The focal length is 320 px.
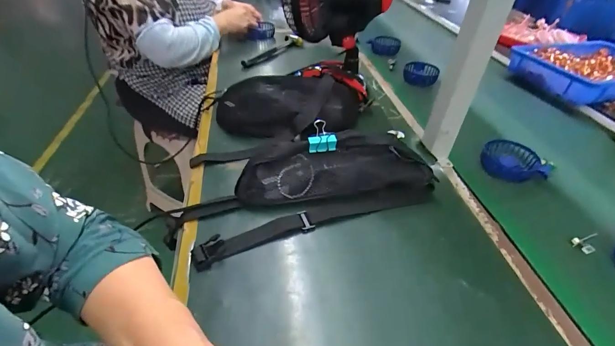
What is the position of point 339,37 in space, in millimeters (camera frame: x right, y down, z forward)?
(66, -280, 661)

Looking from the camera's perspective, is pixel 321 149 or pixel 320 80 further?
pixel 320 80

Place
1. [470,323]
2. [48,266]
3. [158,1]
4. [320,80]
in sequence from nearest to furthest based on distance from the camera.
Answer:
[48,266]
[470,323]
[320,80]
[158,1]

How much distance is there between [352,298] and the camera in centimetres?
36.7

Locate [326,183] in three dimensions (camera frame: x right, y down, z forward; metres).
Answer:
(0.028, 0.015, 0.467)

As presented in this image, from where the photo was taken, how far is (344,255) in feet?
1.33

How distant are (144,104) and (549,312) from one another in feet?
3.42

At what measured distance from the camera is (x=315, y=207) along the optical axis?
0.46 m

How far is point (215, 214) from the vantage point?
1.474 feet

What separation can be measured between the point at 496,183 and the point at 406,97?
375 mm

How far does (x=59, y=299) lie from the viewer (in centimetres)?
28.1

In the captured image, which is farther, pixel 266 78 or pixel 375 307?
pixel 266 78

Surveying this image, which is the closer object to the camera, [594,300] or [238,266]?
[238,266]

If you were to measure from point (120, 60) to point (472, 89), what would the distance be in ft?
2.90

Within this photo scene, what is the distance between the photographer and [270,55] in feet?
2.94

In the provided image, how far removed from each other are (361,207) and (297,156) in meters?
0.12

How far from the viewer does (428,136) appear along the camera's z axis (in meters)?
0.54

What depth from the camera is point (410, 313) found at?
357 mm

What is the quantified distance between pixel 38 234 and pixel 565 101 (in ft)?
3.24

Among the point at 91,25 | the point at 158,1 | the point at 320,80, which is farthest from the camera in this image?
the point at 91,25

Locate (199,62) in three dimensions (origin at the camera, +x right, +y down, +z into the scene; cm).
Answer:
(-32.3, -33.0, 95.4)

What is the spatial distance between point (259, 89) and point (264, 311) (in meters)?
0.42

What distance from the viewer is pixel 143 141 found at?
3.772 feet
